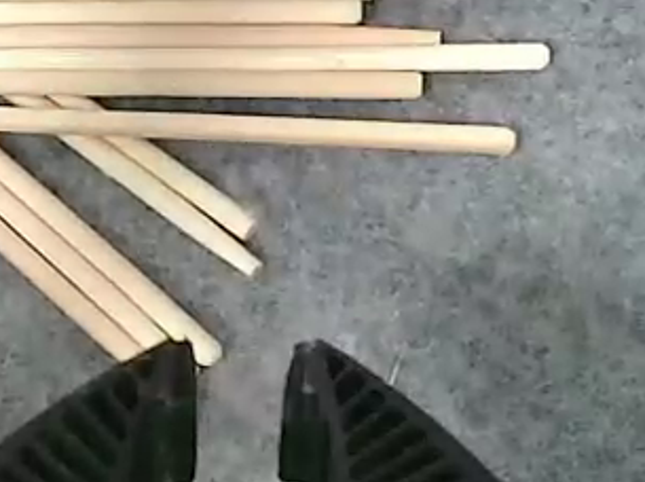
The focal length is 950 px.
How far from the camera would you say pixel 263,113 is? Reply in plain English.
From the viewpoint of this photo, pixel 263,113 is 0.213 m away.
I want to know how far pixel 335,297 is from the camera. Reply in plain English.
From where the picture was taken, pixel 335,297 is about 0.198 m away.
Tell me how far into the scene pixel 476,449 sits, measured from the camera. Reply in plain English.
The estimated depth of pixel 476,449 from the camera is 0.186 m.
How far from the camera would you say pixel 261,337 is? Reply in plain English.
The estimated depth of pixel 261,337 from the camera is 0.198 m.
Find the distance between pixel 106,288 and the camera. Reply in plain English.
The estimated depth of pixel 106,288 from the camera is 0.204 m.
depth from camera for pixel 375,9
Reply in plain English.
Pixel 375,9 appears at a camera distance of 0.215 m.
Pixel 72,229 is how far from the camera? Reply in plain English.
The z-distance from the camera to pixel 72,229 is 0.208 m.
